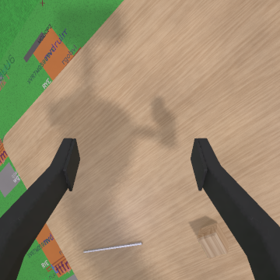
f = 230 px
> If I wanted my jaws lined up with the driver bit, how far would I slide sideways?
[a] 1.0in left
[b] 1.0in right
[a]
